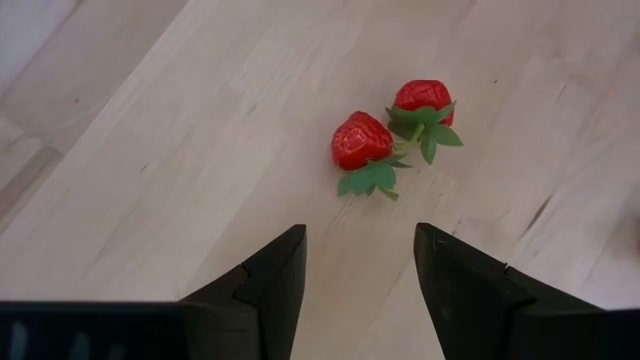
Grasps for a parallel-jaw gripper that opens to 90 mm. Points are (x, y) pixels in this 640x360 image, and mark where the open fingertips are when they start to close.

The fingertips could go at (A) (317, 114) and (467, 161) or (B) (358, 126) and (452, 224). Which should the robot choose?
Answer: A

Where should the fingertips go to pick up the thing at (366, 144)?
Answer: [[342, 93], [435, 190]]

